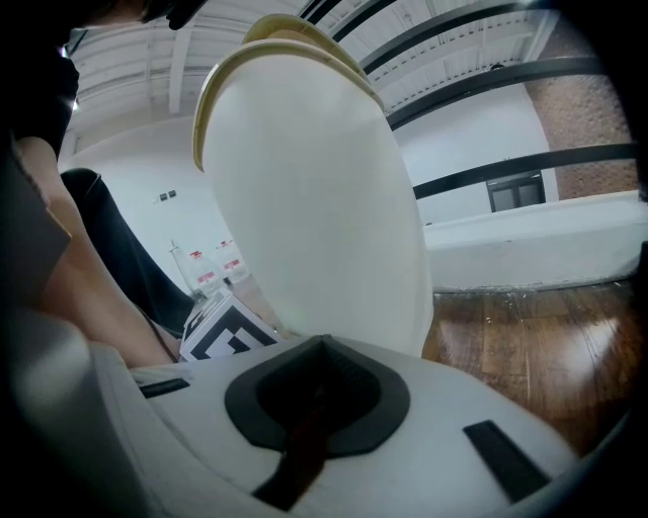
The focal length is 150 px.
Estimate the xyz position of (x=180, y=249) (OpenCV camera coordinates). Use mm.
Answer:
(-1916, -100, 1623)

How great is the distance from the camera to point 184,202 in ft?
5.522

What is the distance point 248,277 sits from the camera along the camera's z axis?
1880 mm

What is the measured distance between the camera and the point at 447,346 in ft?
0.611

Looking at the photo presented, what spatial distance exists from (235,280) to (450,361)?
2257 millimetres

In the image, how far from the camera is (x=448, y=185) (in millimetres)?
267

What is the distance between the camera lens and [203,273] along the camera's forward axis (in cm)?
168.5

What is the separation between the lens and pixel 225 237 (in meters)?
2.031

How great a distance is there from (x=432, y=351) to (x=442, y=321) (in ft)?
0.241

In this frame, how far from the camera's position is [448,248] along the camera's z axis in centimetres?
25.6

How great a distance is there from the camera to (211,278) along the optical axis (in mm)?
1723

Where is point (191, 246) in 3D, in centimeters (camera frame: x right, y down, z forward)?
(-181.5, -14.5, 173.7)

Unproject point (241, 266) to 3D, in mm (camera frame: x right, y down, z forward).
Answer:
(-1130, 136, 1975)

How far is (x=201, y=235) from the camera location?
1829mm

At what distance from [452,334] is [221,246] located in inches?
92.62
